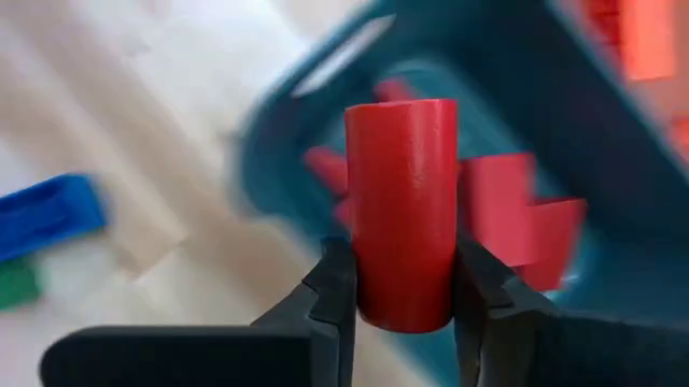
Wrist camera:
the red cylinder-shaped block at pixel x=401, y=132 breadth	2.6 cm
the red cylinder-shaped block at pixel x=401, y=132 actual length	5.5 cm
the red cylinder-shaped block at pixel x=401, y=132 depth (from camera)	7.9 cm
